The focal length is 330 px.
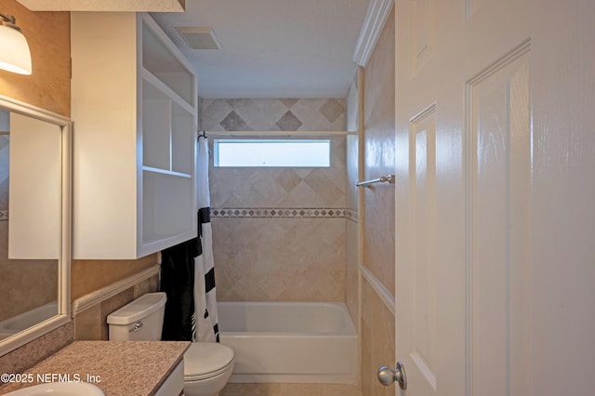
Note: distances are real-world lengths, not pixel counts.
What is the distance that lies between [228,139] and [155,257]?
1.52m

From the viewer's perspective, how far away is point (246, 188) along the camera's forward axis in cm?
327

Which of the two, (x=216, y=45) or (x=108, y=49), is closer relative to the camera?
(x=108, y=49)

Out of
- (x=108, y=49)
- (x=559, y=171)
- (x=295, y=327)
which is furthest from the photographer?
(x=295, y=327)

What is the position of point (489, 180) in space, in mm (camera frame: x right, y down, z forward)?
(294, -26, 498)

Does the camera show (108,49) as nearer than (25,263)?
No

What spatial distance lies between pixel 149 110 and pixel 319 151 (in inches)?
71.1

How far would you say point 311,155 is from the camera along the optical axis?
3.37 m

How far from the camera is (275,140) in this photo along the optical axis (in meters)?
3.33

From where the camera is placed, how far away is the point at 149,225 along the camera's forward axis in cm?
198

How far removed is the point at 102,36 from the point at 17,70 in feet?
1.58

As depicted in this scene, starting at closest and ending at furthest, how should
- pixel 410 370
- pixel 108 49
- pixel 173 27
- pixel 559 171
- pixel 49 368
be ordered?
1. pixel 559 171
2. pixel 410 370
3. pixel 49 368
4. pixel 108 49
5. pixel 173 27

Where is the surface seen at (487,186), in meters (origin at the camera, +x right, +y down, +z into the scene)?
(0.29, -0.02, 0.50)

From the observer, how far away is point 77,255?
4.78 feet

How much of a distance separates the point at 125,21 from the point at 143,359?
57.4 inches

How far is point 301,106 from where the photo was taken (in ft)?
10.7

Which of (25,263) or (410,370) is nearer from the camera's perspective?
(410,370)

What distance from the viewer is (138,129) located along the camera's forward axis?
4.91 feet

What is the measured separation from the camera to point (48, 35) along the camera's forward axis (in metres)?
1.34

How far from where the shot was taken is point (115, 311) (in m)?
1.70

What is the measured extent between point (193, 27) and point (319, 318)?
268cm

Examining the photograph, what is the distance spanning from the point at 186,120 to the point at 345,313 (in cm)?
214

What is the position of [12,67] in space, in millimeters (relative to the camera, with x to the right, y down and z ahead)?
(-943, -432, 1075)
